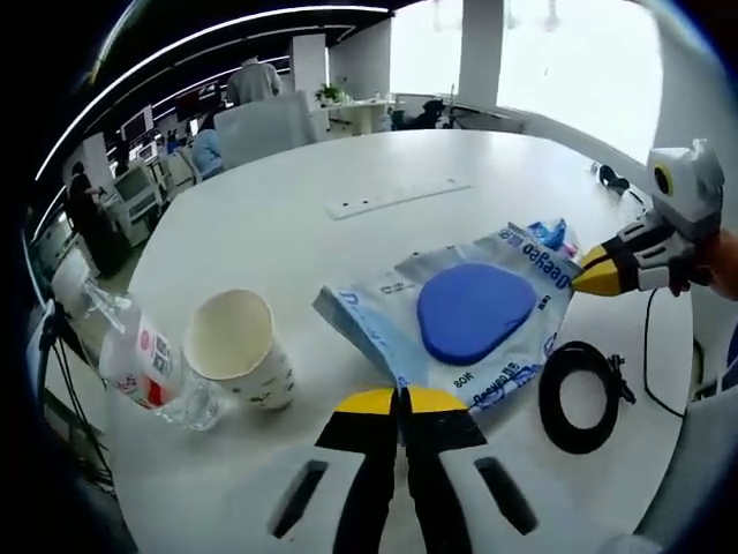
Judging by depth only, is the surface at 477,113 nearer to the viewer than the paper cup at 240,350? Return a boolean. false
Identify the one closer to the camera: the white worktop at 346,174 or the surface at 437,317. surface at 437,317
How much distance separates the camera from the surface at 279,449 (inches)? 5.5
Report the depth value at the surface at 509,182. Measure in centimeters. 49.5
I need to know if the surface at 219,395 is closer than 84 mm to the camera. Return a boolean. false
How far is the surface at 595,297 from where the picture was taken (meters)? 0.248
